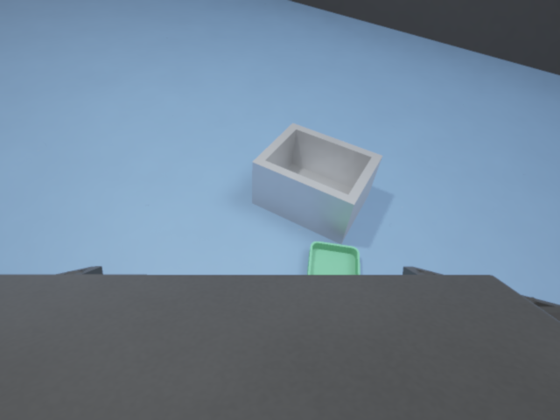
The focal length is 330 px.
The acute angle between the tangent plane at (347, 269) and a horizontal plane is 0°.
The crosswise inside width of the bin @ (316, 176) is 0.055 m.
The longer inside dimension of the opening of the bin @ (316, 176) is 0.073 m.
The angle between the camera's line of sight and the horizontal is 47°.
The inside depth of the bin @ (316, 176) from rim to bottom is 0.040 m.
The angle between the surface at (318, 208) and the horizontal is 90°.
